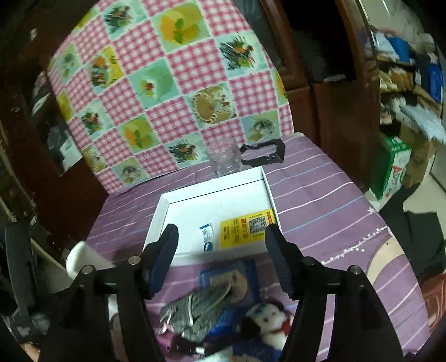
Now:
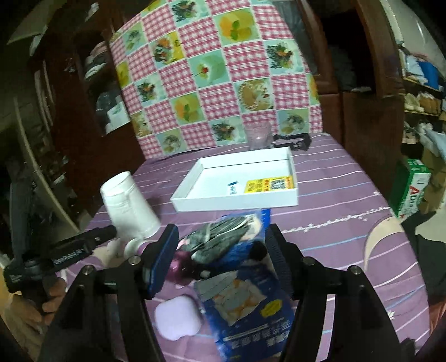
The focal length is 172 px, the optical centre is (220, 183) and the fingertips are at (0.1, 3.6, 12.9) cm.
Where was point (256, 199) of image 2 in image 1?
[235, 251]
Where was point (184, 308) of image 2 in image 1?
out of view
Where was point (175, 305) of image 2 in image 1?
out of view
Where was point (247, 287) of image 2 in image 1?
[246, 360]
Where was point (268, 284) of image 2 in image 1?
[266, 352]
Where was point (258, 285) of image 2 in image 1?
[256, 356]
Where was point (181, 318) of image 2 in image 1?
out of view
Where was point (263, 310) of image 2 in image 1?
out of view
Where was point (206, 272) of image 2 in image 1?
[200, 348]
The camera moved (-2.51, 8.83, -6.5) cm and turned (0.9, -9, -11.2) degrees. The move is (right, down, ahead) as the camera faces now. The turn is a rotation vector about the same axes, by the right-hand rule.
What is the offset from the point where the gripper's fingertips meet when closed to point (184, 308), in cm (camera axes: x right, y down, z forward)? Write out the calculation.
Same point in image 1: out of view, so can't triangulate
Estimated depth ≈ 17.6 cm
Right of the camera ≈ -4.8 cm
Down from the camera ≈ 16.3 cm
From the fingertips = (right, down, depth) - fingertips = (-4.8, 16.3, 17.6) - (0.1, 3.6, 12.9) = (-4.9, 12.7, 4.7) cm
If I closed now, would that point be between the fingertips? no
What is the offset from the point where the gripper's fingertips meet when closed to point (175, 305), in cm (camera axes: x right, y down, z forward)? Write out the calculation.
Same point in image 1: out of view, so can't triangulate
Estimated depth ≈ 18.2 cm
Right of the camera ≈ -6.1 cm
Down from the camera ≈ 16.4 cm
From the fingertips = (right, down, depth) - fingertips = (-6.1, 16.4, 18.2) - (0.1, 3.6, 12.9) = (-6.2, 12.8, 5.3) cm
If I closed now, would that point be between the fingertips? no
